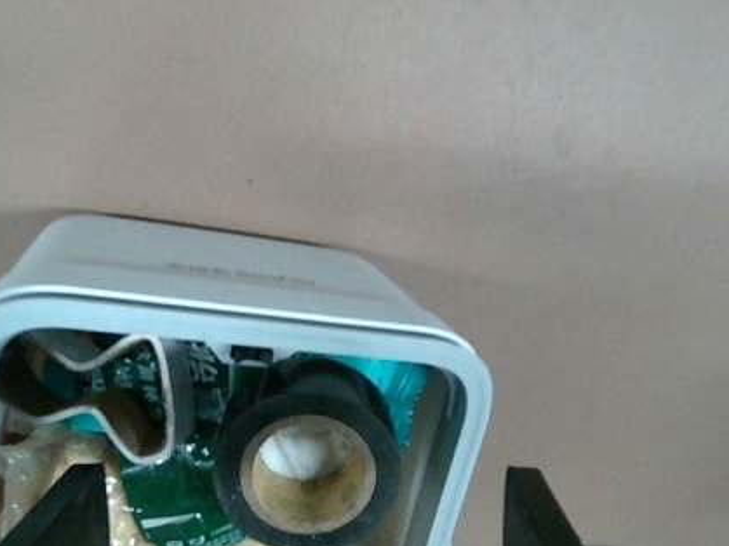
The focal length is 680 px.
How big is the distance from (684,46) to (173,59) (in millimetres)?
236

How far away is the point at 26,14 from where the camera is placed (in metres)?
0.243

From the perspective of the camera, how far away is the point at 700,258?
14.16 inches

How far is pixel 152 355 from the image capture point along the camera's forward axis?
0.186 m

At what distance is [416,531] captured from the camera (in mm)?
223

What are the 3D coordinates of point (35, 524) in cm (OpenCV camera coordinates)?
(-6.0, 4.6, 12.2)

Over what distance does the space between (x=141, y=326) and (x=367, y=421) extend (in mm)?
65

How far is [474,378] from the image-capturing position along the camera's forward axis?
20.0cm

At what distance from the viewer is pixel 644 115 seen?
0.325 meters

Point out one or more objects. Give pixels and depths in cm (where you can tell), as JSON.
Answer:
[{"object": "black tape roll", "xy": [308, 465], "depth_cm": 20.1}, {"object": "beige rubber band", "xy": [126, 392]}]

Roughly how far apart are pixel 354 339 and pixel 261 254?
0.087 metres

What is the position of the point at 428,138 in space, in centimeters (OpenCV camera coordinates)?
(2.9, -6.0, 29.9)

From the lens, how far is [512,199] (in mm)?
319

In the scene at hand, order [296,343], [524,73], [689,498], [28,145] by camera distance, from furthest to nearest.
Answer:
1. [689,498]
2. [524,73]
3. [28,145]
4. [296,343]

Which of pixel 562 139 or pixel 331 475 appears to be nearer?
pixel 331 475

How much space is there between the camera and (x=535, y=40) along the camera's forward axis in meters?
0.299

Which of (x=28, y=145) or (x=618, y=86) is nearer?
(x=28, y=145)

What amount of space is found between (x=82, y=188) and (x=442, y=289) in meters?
0.166
